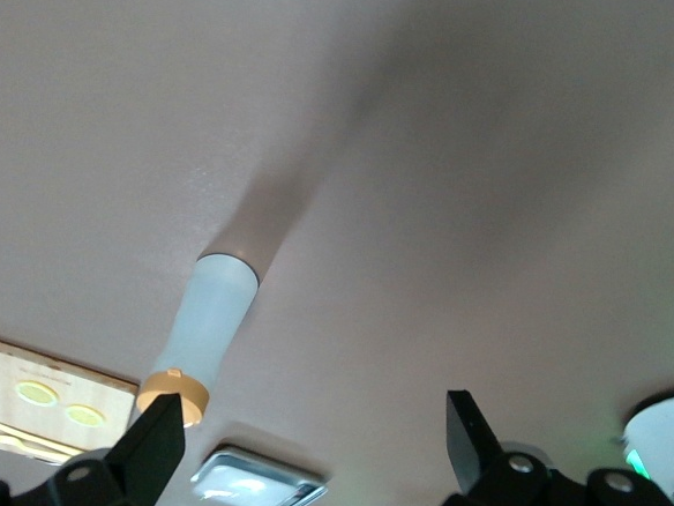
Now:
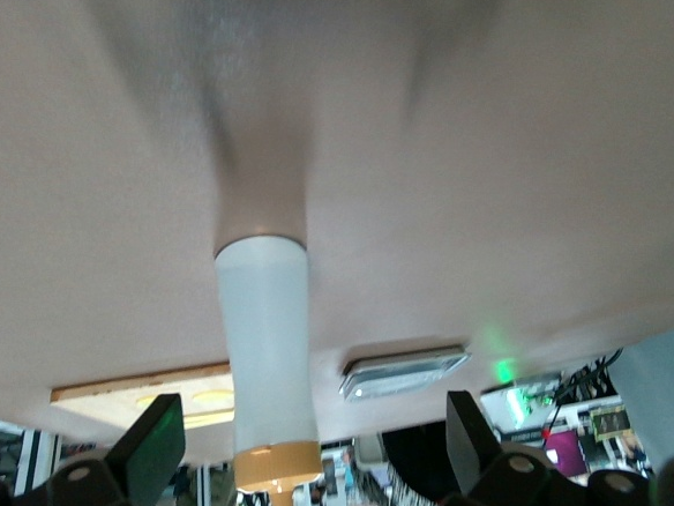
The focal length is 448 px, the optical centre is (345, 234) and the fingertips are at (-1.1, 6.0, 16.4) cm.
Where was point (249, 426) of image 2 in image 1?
[172, 359]
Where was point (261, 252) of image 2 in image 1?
[231, 270]
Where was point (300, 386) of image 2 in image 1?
[215, 358]
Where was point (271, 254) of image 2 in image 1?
[236, 276]
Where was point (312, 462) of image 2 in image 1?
[202, 404]
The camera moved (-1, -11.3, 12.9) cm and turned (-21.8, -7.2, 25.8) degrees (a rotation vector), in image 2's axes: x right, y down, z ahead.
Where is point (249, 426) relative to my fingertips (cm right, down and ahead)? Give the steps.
Match in image 1: (172, 359)
Lens distortion: small
With the camera's turn undone = (172, 359) rotated by (21.8, 7.2, -25.8) degrees = (269, 235)
Disparity in y = 235 - 426 = -191 px
Pixels from centre = 235 - 234 = 1 px
Depth = (focal length × move down - pixels from centre × move ahead) / disparity = (448 × (-11.3) - 1 × 12.9) / (-191) = (-5062.4 - 12.9) / (-191) = -5075.3 / (-191) = 26.6 cm
Right of the camera = (x - centre x) × depth / focal length = (249 - 345) × 26.6 / 448 = -5.7 cm
Down from the camera = (y - centre y) × depth / focal length = (426 - 234) × 26.6 / 448 = 11.4 cm
Offset = (right, down, depth) - fingertips = (-5.7, 11.4, 26.6) - (-1.1, 6.0, 16.4) = (-4.6, 5.4, 10.2) cm
Between the fingers? no
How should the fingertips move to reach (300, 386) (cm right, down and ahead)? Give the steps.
Match in image 1: (215, 358)
Lens distortion: small
With the camera's turn undone = (215, 358) rotated by (21.8, 7.2, -25.8) degrees = (303, 218)
Disparity in y = 218 - 386 = -168 px
Pixels from centre = 218 - 234 = -16 px
Depth = (focal length × move down - pixels from centre × move ahead) / disparity = (448 × (-11.3) - (-16) × 12.9) / (-168) = (-5062.4 - (-206.4)) / (-168) = -4856 / (-168) = 28.9 cm
Right of the camera = (x - centre x) × depth / focal length = (300 - 345) × 28.9 / 448 = -2.9 cm
Down from the camera = (y - centre y) × depth / focal length = (386 - 234) × 28.9 / 448 = 9.8 cm
Offset = (right, down, depth) - fingertips = (-2.9, 9.8, 28.9) - (-1.1, 6.0, 16.4) = (-1.8, 3.8, 12.5) cm
Between the fingers? no
